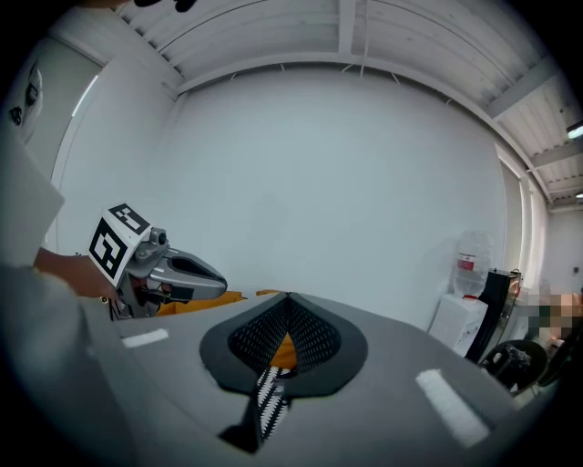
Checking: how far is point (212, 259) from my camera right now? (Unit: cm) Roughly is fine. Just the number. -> 97
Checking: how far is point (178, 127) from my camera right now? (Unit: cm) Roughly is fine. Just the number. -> 111
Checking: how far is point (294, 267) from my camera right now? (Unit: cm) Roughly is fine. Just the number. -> 87
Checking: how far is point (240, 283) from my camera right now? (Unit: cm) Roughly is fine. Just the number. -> 93
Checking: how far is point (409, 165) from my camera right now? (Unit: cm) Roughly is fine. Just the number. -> 75
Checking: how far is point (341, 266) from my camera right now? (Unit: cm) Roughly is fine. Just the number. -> 83
